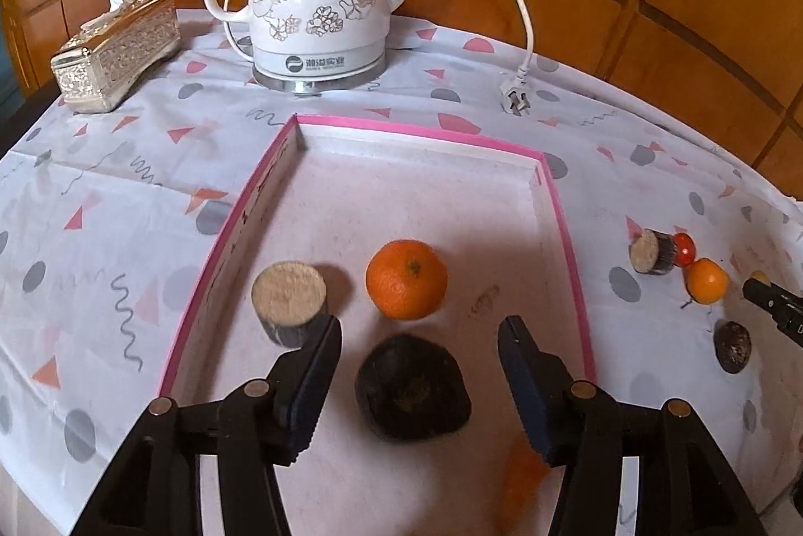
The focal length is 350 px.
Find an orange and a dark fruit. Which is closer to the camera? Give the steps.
Orange: at (406, 280), depth ≈ 15.1 cm
Dark fruit: at (412, 392), depth ≈ 12.5 cm
Compare the depths: 12.5 < 15.1
Closer: dark fruit
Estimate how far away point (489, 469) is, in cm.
12.9
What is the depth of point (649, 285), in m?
0.22
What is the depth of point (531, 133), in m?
0.29
